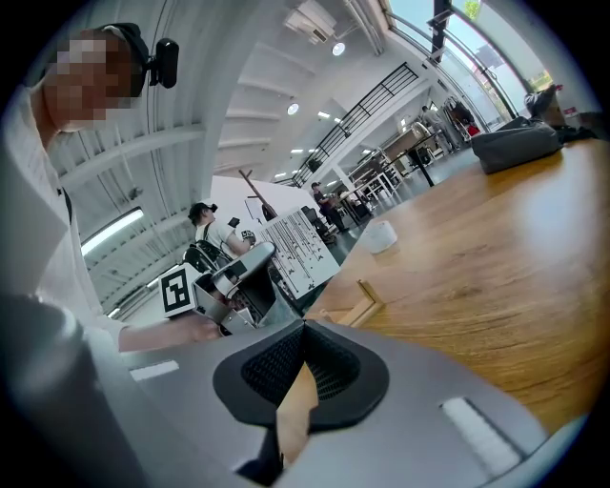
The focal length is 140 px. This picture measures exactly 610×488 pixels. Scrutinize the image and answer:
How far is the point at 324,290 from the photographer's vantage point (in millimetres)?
460

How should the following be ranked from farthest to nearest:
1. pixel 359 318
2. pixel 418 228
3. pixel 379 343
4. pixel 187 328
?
pixel 418 228, pixel 359 318, pixel 187 328, pixel 379 343

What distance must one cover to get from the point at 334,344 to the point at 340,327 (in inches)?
0.70

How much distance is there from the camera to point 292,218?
24.7 centimetres

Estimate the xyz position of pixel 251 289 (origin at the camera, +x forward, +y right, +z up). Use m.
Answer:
(0.233, -0.093, -0.075)

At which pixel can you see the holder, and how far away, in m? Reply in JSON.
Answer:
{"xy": [360, 306], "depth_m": 0.252}

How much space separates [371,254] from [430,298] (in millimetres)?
302

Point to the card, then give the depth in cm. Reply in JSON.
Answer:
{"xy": [300, 248], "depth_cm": 23.5}

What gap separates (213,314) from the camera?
15.8 cm

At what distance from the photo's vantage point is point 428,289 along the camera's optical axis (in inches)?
7.25

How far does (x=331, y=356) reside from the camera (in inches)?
2.69

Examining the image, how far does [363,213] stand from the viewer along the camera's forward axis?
3315 mm

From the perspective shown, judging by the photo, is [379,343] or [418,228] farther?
[418,228]

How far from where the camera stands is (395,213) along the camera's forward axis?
2.141 feet

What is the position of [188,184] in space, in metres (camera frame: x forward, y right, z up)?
(1.976, -2.029, 1.067)

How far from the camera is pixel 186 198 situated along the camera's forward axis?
87.84 inches

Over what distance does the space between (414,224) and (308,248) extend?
399 millimetres

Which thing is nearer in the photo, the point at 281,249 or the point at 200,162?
the point at 281,249

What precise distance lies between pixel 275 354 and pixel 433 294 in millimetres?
233
